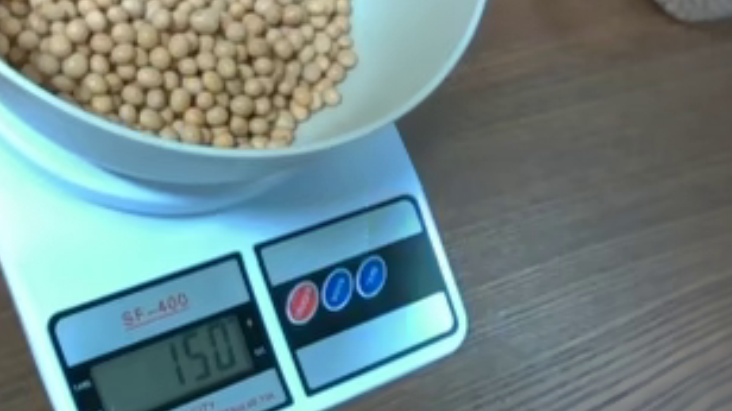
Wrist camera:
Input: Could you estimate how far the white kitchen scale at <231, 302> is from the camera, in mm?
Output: Approx. 263 mm.
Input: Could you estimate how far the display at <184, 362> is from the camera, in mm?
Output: Approx. 255 mm.
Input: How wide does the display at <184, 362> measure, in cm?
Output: Approx. 2 cm.
